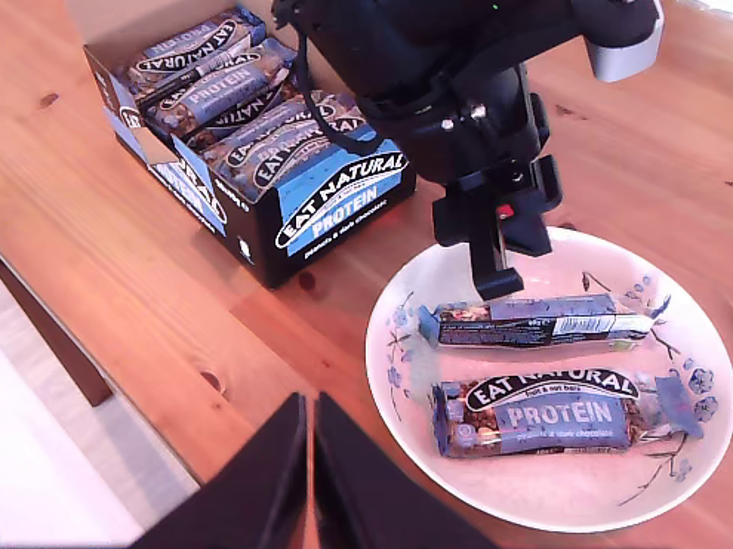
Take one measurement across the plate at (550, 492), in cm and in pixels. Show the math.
Physical size ≈ 18.9 cm
Edge pixels: (379, 409), (727, 356)
Size in pixels = √((727 − 379)² + (409 − 356)²) = 352 px
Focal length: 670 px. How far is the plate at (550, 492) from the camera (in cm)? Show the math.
Distance from the camera = focal length × physical size / size in pixels = 670 × 18.9 / 352 = 36.0 cm
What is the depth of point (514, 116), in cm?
28.0
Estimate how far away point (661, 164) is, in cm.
50.8
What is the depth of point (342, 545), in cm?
9.3
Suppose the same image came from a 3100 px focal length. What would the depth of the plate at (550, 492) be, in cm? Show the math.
Distance from the camera = focal length × physical size / size in pixels = 3100 × 18.9 / 352 = 166.4 cm
